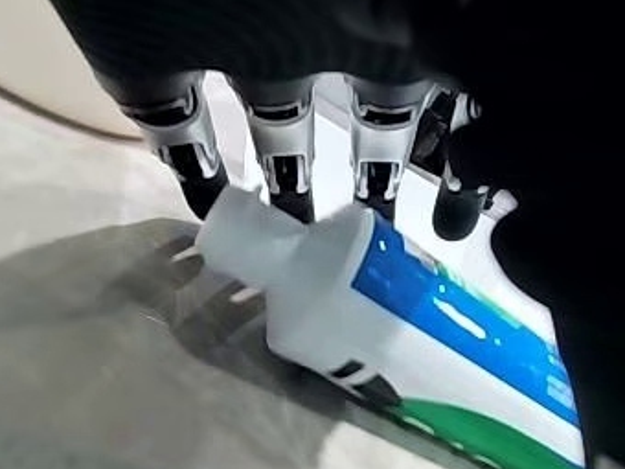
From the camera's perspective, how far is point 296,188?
0.594ft

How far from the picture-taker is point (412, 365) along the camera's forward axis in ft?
0.542

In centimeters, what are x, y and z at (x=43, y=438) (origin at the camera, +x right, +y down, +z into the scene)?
(-5.7, 4.3, 12.1)

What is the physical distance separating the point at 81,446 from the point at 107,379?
1.9 centimetres

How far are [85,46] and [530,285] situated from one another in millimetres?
75

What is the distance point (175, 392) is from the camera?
14.4 cm

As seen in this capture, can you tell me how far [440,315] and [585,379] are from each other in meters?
0.105

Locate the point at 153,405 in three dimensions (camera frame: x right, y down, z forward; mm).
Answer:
(-39, 42, 139)

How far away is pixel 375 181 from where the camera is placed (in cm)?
17.9

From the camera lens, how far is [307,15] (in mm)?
78

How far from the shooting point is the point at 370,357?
0.163 meters

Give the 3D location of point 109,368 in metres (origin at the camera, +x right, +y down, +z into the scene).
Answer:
(-0.050, 0.033, 0.141)

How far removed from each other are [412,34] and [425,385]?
0.398 ft

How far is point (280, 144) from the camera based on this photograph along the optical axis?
0.166m

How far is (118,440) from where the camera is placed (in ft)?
0.422

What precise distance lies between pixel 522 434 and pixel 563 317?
5.07 inches

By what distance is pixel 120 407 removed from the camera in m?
0.135
